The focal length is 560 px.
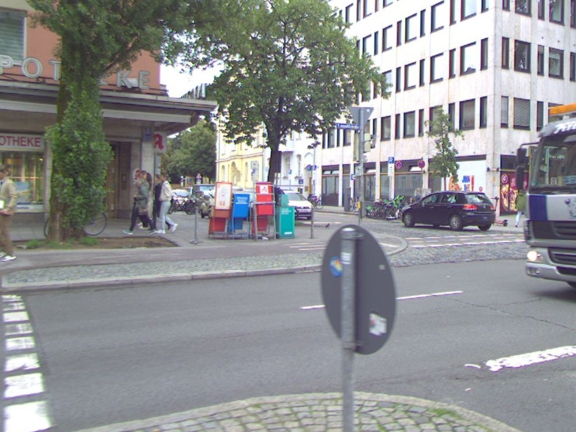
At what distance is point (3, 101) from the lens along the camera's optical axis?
16.7 m

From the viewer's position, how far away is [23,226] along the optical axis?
55.7 ft

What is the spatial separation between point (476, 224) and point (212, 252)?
12.4 meters

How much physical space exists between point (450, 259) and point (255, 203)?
6447 mm

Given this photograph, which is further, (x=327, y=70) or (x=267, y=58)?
(x=267, y=58)

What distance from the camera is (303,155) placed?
56058mm

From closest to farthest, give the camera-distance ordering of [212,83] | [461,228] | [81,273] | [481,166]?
[81,273] < [461,228] < [212,83] < [481,166]

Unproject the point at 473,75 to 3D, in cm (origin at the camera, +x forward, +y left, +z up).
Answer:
(3259, -1112, 808)

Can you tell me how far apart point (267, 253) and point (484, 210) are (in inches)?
440

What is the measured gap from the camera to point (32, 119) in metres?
18.4

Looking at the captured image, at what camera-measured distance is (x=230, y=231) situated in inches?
642

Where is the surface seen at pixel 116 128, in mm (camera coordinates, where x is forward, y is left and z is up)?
(19438, 5823, 2885)

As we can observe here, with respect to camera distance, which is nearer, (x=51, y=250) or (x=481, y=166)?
(x=51, y=250)

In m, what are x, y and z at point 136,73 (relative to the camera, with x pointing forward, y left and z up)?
(17.98, 4.78, 4.35)

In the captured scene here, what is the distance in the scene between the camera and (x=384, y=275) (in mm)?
9872

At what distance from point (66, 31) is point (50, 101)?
503 centimetres

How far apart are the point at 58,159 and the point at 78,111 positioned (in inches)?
47.3

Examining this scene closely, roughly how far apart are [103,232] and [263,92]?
869 cm

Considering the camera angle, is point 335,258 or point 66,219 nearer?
point 335,258

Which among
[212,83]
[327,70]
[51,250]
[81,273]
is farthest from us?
[212,83]

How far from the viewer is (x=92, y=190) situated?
1397cm

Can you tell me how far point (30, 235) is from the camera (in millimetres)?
13400

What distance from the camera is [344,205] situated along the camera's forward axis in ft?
134
